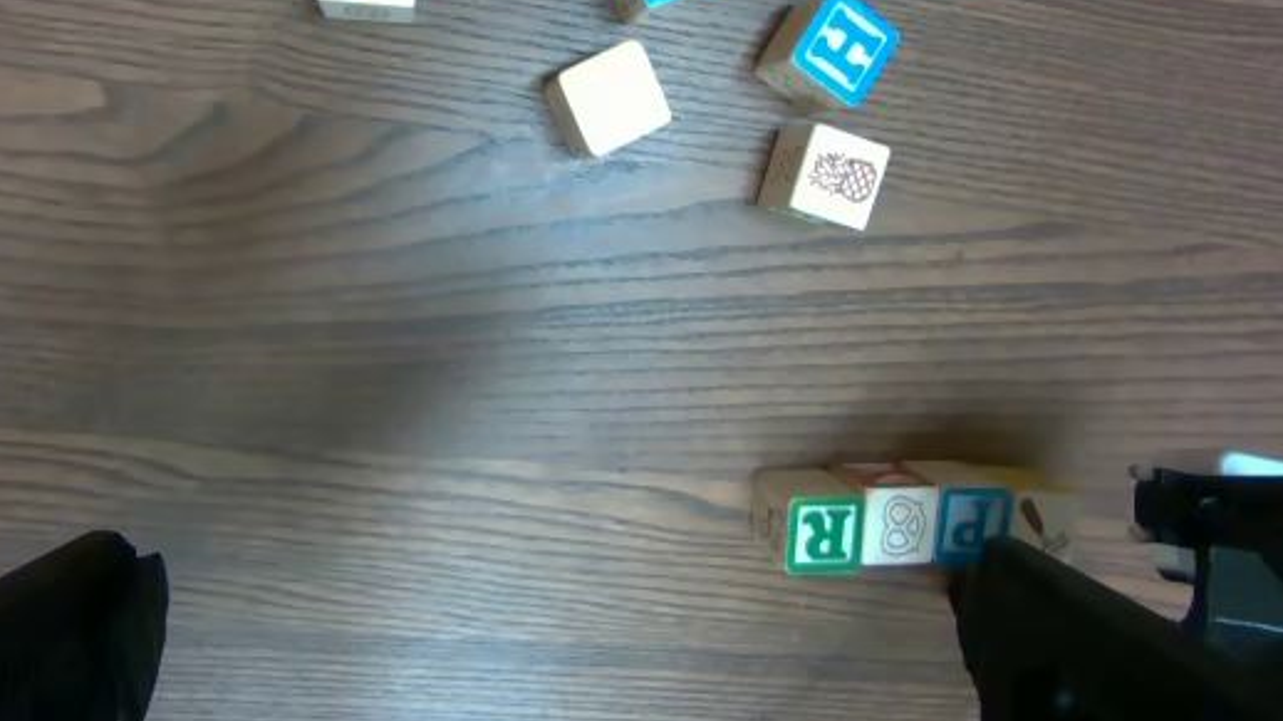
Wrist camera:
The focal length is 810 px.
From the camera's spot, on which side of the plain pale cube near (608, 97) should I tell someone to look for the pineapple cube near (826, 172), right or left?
Right.
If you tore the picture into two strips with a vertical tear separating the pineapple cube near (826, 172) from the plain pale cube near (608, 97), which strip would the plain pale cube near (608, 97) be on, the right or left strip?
Left.
